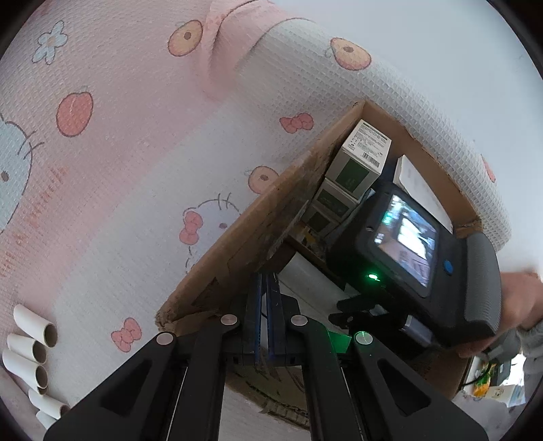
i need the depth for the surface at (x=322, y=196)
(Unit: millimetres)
241 mm

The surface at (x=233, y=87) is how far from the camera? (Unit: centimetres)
31.9 cm

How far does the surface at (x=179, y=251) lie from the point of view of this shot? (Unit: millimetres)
280 mm

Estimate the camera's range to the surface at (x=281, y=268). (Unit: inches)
10.3 in

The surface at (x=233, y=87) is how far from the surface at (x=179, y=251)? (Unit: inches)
11.9 in

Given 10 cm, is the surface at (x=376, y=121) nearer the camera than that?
no

